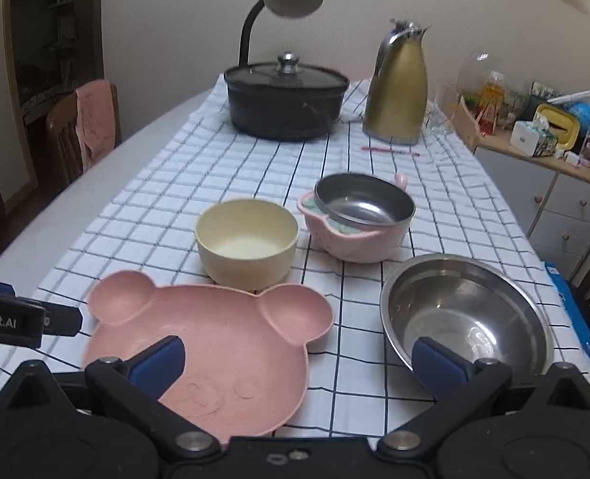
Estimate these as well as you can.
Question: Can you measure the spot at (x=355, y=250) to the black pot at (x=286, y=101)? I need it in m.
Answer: 0.378 meters.

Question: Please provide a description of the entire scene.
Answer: A table covered with a white checked cloth holds a pink animal-shaped plate, a cream bowl, a pink bowl with a metal interior and a large metal bowl. A dark lidded pot and a gold jug stand towards the back of the table. A chair with a pink cloth over it is visible on the left, and a cabinet with assorted items on top is on the right.

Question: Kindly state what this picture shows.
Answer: The picture shows a robotic gripper in front of a table set with various bowls, a plate, a pot and a jug.

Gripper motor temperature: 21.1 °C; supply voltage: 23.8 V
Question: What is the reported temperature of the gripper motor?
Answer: The reported gripper motor temperature is 21.1 °C.

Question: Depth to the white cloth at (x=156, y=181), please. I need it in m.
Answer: 0.540 meters.

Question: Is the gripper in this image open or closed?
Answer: The gripper is open.

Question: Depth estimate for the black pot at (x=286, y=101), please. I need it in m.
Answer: 0.627 meters.

